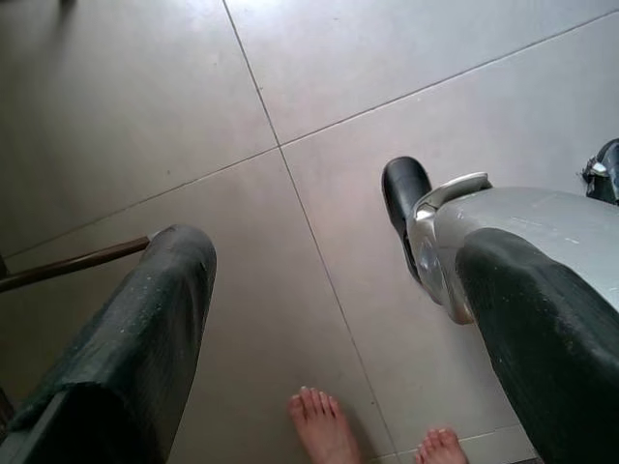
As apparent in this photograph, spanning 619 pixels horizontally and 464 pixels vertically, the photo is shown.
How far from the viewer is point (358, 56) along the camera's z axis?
0.597m

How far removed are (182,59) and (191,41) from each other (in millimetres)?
31

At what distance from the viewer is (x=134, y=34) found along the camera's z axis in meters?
0.626

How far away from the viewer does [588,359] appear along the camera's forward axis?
59 mm

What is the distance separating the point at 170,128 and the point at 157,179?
0.091 metres

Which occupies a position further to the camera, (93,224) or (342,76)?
(93,224)

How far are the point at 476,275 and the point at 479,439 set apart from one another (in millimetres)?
752

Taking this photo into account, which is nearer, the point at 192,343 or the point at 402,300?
the point at 192,343

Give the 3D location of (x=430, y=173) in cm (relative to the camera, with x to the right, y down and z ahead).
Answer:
(18.0, -8.7, 61.7)

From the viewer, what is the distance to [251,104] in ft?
2.067

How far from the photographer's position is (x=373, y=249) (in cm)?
65.2

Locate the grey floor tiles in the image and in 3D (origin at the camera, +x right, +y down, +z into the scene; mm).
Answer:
(291, 87), at (-38, -222, 618)

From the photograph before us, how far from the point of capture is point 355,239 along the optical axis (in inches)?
25.71

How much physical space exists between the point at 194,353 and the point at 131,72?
26.91 inches

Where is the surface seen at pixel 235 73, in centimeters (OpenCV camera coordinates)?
(-12.8, -24.6, 62.3)

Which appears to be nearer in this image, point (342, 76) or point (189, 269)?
point (189, 269)

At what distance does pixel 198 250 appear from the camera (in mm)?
88

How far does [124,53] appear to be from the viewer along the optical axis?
0.634 m
